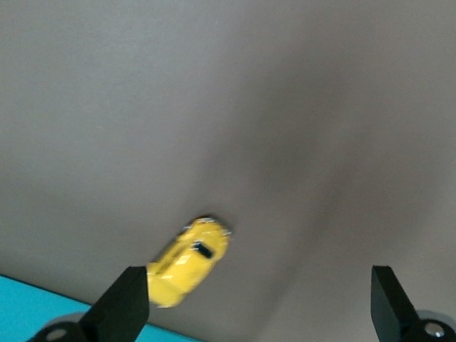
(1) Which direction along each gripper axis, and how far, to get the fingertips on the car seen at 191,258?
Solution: 8.3 cm left / 8.4 cm down / 20.7 cm forward
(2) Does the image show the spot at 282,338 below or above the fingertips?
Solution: below
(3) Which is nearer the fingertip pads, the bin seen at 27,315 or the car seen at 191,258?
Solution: the car
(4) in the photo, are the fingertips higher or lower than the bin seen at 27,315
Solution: higher
